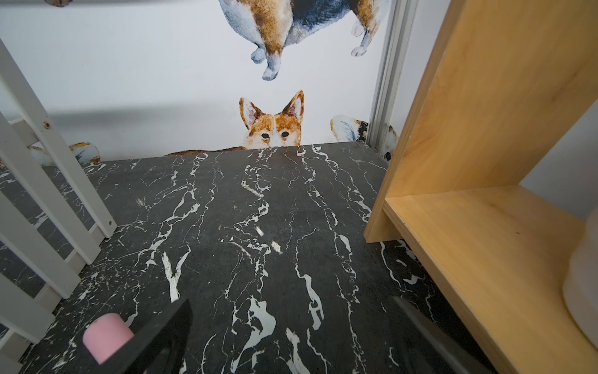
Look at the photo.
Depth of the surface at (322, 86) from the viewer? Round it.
roughly 46cm
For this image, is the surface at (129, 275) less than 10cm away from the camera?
no
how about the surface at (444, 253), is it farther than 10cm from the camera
yes
